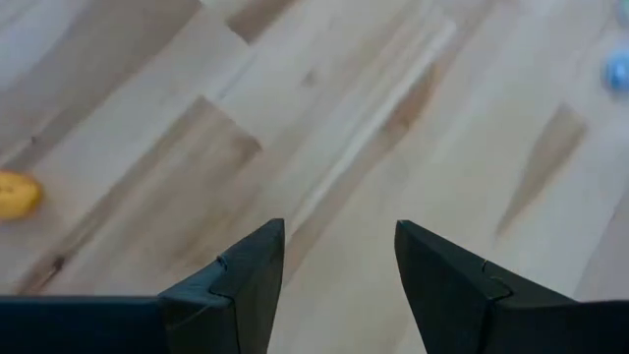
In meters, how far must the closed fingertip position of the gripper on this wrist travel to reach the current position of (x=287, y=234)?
0.073

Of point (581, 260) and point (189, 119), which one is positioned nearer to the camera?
point (189, 119)

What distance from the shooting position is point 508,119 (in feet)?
0.710

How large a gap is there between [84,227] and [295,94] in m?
0.128

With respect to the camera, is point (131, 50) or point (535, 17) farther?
point (535, 17)

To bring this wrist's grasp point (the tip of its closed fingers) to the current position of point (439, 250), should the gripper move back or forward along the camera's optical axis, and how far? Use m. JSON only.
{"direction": "back", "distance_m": 0.028}

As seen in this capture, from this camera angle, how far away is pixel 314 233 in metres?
0.180

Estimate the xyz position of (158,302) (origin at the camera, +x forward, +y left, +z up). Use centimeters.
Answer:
(3.5, 1.8, -1.4)

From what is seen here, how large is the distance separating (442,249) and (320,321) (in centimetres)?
11.7

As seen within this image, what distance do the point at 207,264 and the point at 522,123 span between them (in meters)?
0.222

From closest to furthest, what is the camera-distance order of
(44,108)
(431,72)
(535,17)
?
(44,108)
(431,72)
(535,17)

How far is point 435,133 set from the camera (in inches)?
7.97

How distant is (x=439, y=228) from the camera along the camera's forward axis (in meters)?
0.198

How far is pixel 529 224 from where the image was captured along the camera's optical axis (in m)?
0.213

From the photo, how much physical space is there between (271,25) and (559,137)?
212mm

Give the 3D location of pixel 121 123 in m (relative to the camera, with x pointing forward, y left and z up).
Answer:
(0.161, 0.100, 0.029)

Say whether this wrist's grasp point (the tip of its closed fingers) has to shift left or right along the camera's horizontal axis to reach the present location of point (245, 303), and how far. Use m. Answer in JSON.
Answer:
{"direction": "left", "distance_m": 0.024}

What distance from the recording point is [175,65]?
0.170 meters

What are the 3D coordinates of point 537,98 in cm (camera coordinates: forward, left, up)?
(22.3, -15.6, 5.7)

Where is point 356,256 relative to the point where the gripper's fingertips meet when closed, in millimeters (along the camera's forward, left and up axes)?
(75, -13, -25)

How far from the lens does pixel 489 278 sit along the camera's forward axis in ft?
0.218

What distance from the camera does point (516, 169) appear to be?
8.45 inches

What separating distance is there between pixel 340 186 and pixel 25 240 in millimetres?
157

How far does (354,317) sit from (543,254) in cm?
14.0

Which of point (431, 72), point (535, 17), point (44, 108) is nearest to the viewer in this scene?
point (44, 108)

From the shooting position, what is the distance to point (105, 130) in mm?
159
